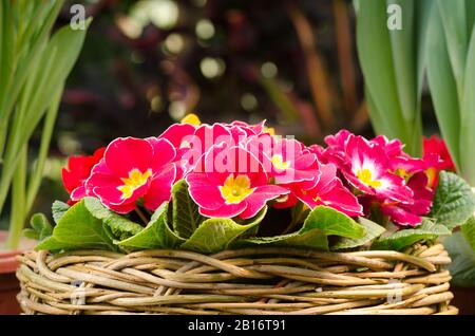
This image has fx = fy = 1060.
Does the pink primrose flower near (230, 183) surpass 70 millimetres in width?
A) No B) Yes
A)
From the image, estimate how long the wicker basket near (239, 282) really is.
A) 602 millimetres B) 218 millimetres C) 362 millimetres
B)
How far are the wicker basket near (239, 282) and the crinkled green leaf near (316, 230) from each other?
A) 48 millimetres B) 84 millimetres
A)
